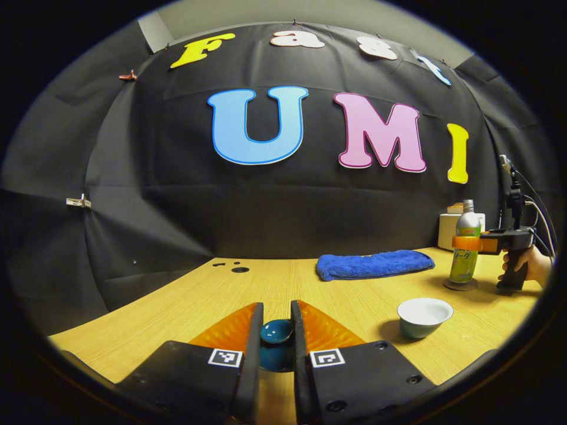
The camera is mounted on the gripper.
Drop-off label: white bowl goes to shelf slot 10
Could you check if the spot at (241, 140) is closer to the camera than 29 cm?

nope

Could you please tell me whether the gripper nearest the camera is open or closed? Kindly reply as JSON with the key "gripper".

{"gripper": "open"}

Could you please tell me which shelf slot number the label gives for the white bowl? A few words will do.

Slot 10

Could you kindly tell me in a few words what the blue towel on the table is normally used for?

Drying or wiping things

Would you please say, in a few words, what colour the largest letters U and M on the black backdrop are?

U is blue, M is pink

